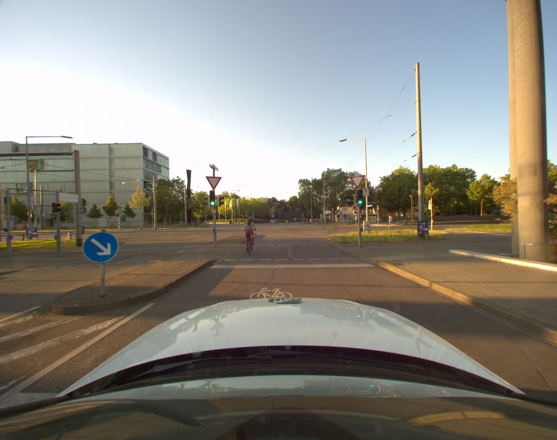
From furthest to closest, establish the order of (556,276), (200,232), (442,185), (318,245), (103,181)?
(103,181) > (442,185) > (200,232) > (318,245) > (556,276)

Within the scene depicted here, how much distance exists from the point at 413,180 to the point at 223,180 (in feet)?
209

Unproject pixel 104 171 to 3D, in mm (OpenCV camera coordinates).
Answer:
(-56252, -14661, 65984)

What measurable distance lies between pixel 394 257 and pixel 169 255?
973cm

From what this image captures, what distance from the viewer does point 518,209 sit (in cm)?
665

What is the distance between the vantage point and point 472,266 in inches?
233

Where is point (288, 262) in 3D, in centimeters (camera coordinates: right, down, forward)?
(21, 161, 778)

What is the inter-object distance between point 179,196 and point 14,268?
64.3m

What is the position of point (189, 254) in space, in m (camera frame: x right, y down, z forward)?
(-4.47, 1.68, 10.06)

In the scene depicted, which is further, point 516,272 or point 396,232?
point 396,232

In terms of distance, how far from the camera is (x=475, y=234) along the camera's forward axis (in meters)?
15.2

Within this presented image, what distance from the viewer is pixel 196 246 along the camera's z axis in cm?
1296

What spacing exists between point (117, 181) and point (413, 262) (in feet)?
272

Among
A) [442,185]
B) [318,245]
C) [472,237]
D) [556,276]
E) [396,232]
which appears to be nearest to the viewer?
[556,276]

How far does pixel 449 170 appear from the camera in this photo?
63.8 meters

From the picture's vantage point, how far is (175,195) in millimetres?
67917

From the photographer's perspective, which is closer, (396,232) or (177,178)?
(396,232)

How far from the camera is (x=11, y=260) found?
1007cm

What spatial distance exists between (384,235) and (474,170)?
63239 millimetres

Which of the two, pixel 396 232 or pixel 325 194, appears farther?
pixel 325 194

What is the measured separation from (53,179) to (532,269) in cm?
10021

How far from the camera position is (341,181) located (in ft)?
201

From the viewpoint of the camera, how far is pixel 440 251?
866cm
